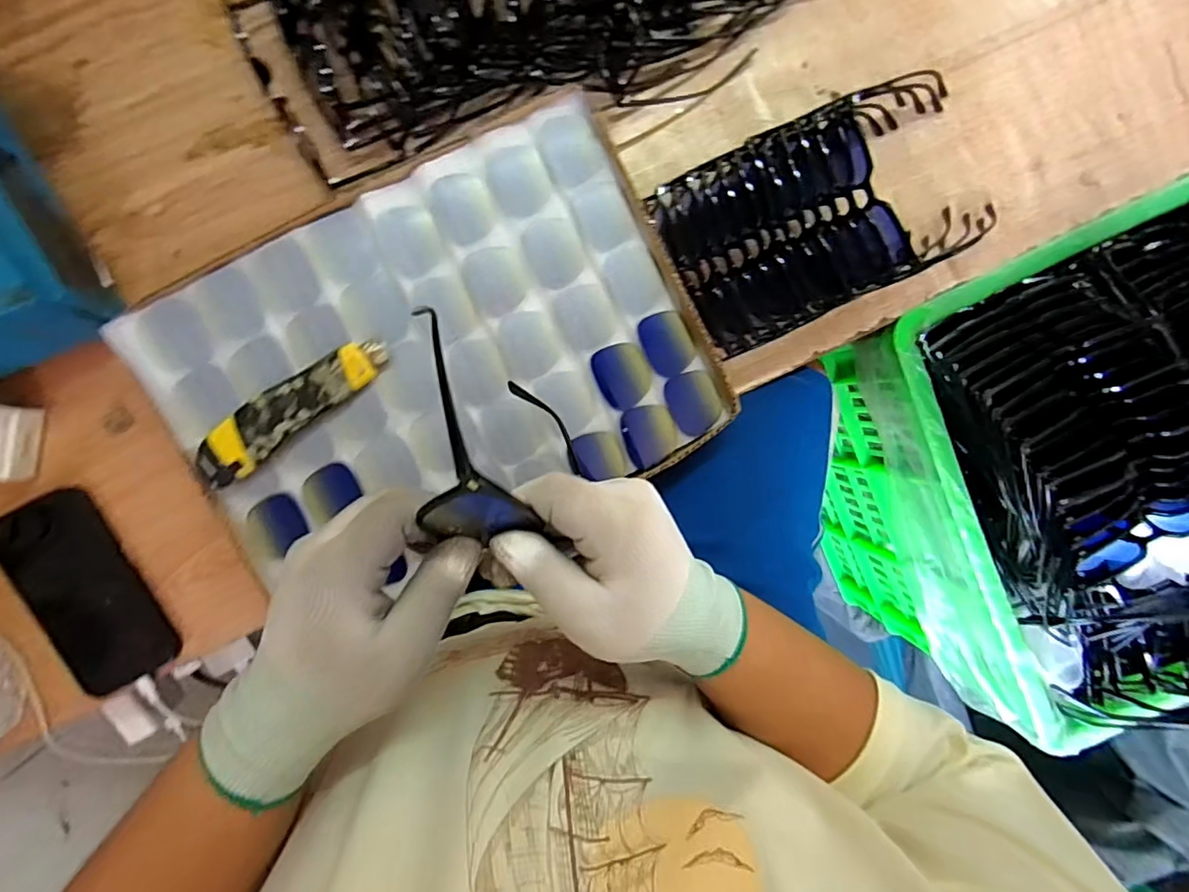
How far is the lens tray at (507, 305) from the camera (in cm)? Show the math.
Edges: (214, 497), (672, 268)
True size ≈ 38.8 cm
Apparent size = √((672 − 214)² + (497 − 268)²) = 512 px
Focal length ≈ 550 px
Distance from the camera = focal length × true size ÷ apparent size = 550 × 38.8 ÷ 512 = 41.7 cm
